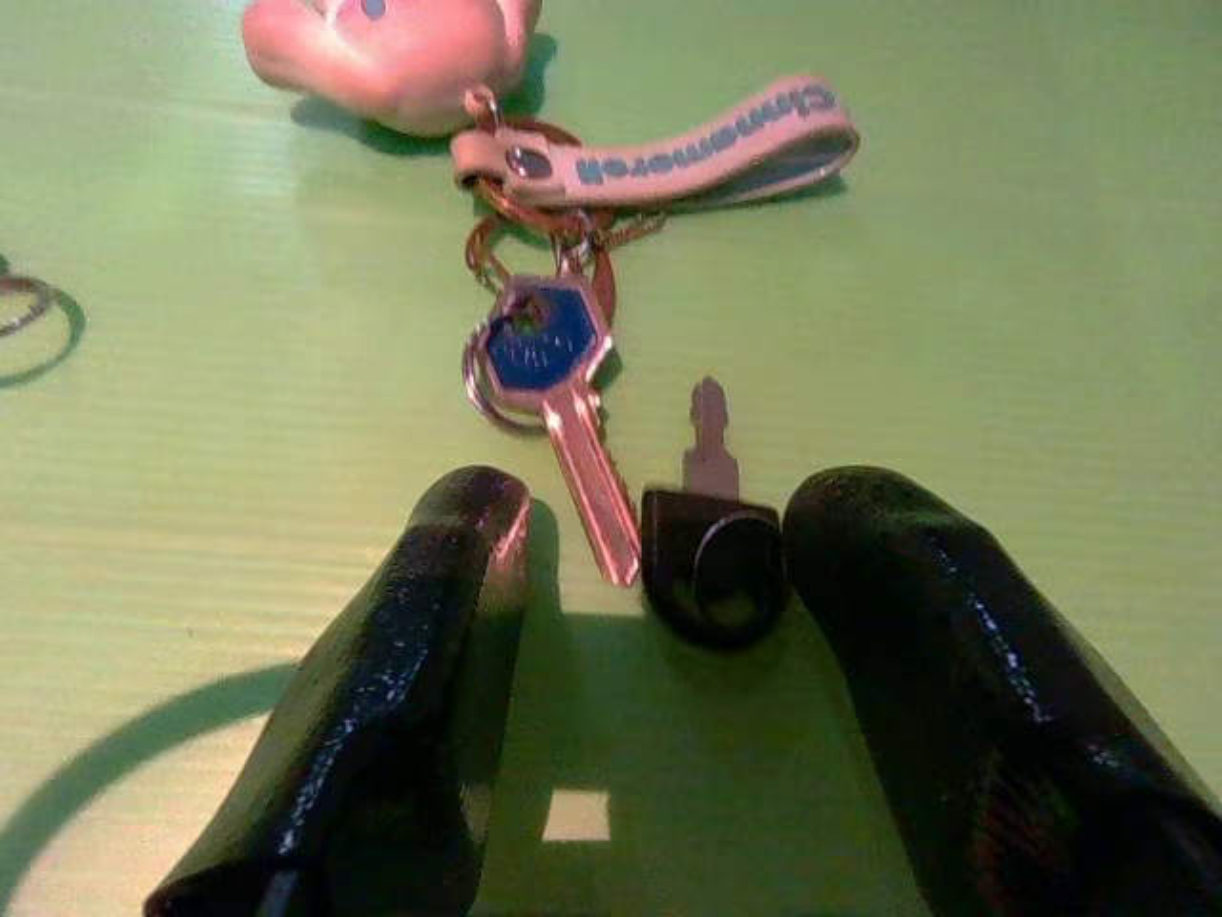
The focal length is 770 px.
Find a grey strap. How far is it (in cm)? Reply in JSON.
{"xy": [707, 151], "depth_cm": 13.7}
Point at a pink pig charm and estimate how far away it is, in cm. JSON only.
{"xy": [380, 42], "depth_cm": 12.8}
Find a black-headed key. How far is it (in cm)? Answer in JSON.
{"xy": [711, 558], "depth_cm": 10.4}
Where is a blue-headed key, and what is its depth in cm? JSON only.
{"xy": [547, 354], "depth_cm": 12.1}
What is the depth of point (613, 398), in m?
0.123
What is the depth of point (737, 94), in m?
0.160
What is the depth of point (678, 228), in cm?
14.1
